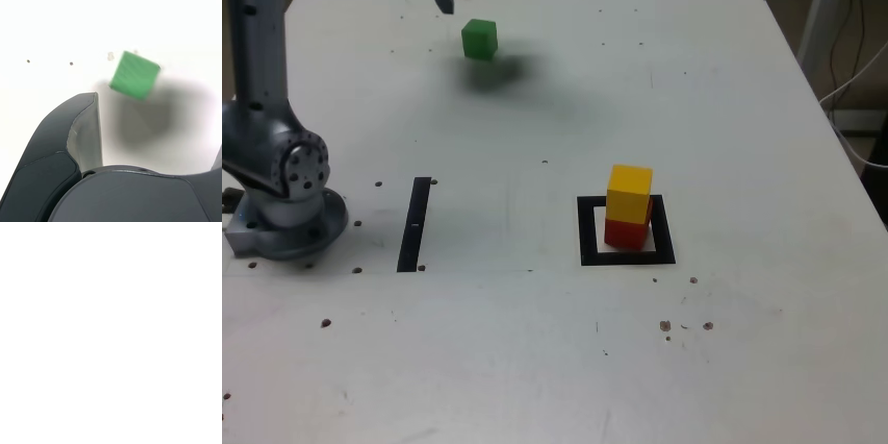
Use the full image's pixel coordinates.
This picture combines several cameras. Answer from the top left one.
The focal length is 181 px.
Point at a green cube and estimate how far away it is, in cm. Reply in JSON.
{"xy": [134, 75], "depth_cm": 18.4}
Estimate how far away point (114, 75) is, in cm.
18.8
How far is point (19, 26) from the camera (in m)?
0.220
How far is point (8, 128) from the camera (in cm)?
27.6
